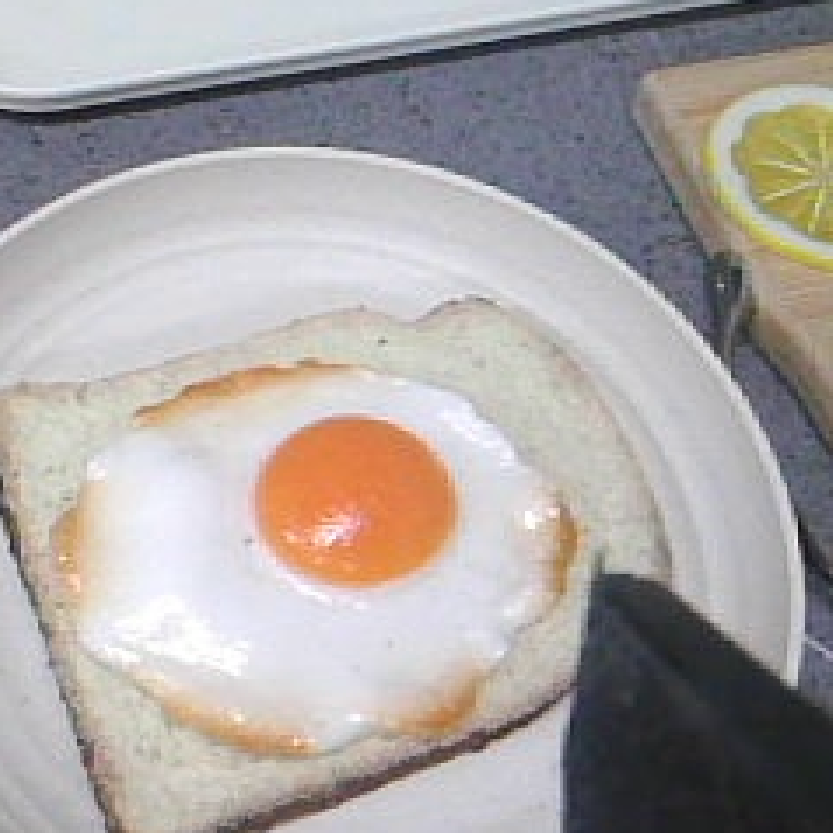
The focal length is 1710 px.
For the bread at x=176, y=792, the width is 5.2 inches.
